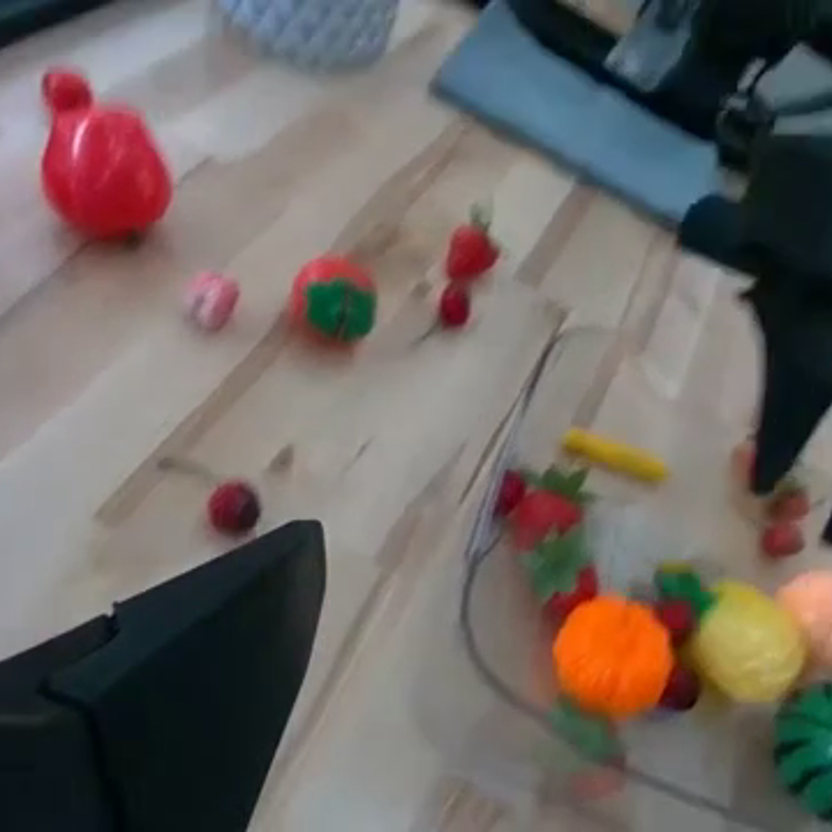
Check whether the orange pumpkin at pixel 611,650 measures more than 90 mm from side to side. No
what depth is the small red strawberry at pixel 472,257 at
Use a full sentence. The camera is separated from the small red strawberry at pixel 472,257 by 46 cm.
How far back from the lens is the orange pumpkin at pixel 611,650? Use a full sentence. The orange pumpkin at pixel 611,650 sits 32 cm from the camera.
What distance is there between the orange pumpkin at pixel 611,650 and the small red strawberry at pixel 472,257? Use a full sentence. As the crow flies, the orange pumpkin at pixel 611,650 to the small red strawberry at pixel 472,257 is 25 cm.
